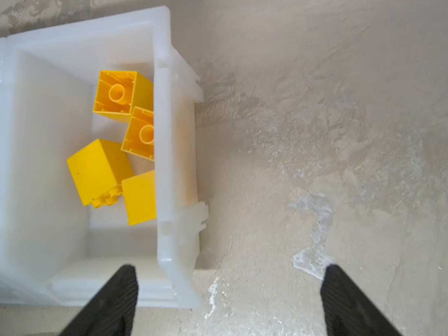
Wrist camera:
In a per-half count of items, which half's total, right or left, does the yellow brick at pixel <141, 185> add to?
left
Turning the image 90 degrees counterclockwise, in which half would the yellow brick at pixel <141, 185> land, bottom or top?
bottom
If the camera rolled a full turn around its lens axis, which side of the image would the yellow lego at pixel <100, 166> be on, right or left?
left
